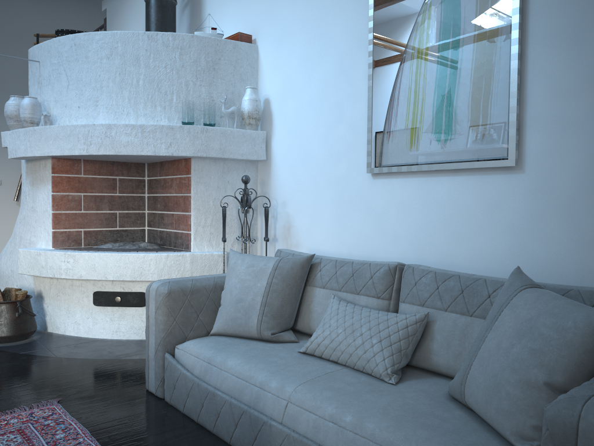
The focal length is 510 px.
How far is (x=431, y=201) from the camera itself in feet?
9.55

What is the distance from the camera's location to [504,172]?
257 cm

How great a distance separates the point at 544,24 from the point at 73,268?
3.39 metres

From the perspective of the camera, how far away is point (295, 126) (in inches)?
150

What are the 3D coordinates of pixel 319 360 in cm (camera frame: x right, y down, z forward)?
(10, 61, 227)

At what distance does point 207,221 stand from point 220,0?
2063 millimetres

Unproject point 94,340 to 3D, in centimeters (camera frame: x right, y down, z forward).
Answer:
(-152, 88, 386)

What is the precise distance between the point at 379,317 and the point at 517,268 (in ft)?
1.96

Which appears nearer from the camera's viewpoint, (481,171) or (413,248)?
(481,171)

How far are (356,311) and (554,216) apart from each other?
1.03 metres

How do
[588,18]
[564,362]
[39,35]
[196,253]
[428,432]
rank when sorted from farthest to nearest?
[39,35]
[196,253]
[588,18]
[428,432]
[564,362]

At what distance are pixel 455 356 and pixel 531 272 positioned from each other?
29.9 inches

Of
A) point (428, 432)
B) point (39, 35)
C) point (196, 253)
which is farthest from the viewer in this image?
point (39, 35)

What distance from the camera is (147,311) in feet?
9.16

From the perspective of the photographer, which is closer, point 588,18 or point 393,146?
point 588,18

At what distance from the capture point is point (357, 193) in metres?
3.35

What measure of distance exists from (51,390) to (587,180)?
2.90 m

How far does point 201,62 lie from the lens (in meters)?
3.94

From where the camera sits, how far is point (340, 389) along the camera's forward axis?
1936mm

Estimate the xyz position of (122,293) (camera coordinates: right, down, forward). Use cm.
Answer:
(-131, 53, 386)

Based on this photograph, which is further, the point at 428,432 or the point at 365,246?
the point at 365,246

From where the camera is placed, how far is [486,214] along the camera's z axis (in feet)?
8.70

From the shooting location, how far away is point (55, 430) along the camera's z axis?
91.0 inches
